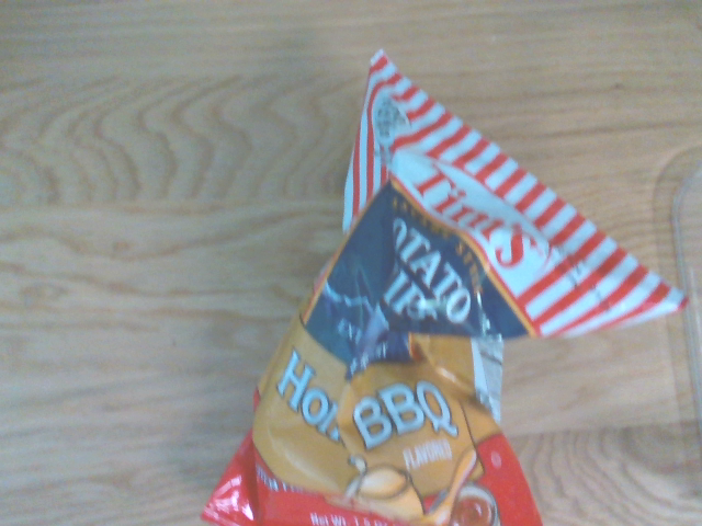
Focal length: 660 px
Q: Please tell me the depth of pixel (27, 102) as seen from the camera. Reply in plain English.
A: Its depth is about 27.5cm.
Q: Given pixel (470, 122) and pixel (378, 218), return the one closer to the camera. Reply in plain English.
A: Pixel (378, 218) is nearer the lens.
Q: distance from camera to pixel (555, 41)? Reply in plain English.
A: 30.0cm, roughly.
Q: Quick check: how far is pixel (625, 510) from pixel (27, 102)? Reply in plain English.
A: 29.9cm
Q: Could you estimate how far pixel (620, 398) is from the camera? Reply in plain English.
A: Around 28.5cm.
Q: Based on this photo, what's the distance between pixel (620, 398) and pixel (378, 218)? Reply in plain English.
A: It comes to 15.0cm.
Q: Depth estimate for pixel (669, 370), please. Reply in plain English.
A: 28.8cm or so.
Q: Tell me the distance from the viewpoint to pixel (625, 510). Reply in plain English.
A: I'd say 28.0cm.
